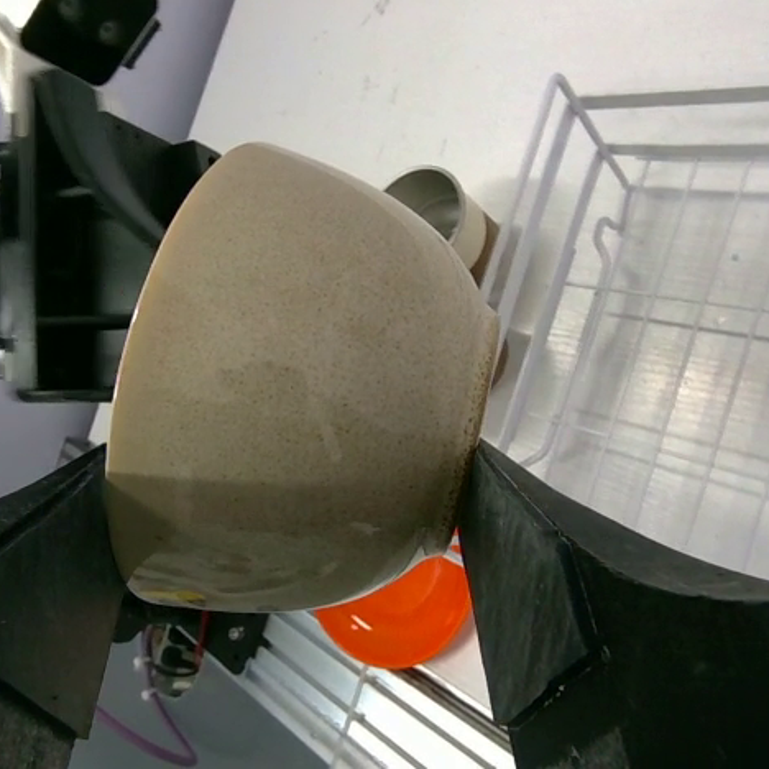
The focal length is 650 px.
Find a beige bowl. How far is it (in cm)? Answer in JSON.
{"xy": [309, 357], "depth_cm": 11.9}
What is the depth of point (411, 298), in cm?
12.7
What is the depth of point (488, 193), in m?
0.500
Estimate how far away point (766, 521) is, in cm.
34.9
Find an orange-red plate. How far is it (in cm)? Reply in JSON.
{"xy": [396, 628], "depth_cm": 46.5}
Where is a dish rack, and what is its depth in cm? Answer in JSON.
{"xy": [659, 283], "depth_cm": 40.7}
